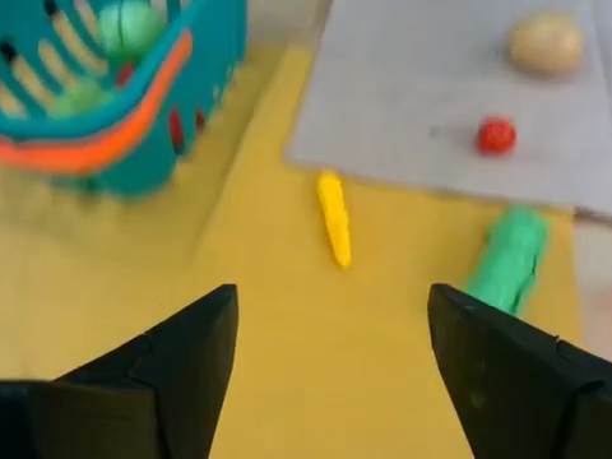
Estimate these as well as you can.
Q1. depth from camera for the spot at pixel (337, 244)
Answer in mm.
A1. Its depth is about 248 mm.

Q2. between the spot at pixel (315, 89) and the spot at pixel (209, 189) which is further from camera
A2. It's the spot at pixel (315, 89).

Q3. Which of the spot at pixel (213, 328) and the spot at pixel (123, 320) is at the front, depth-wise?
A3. It looks like the spot at pixel (213, 328) is nearer.

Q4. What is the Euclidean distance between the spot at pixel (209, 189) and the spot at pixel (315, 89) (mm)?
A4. My estimate is 121 mm.

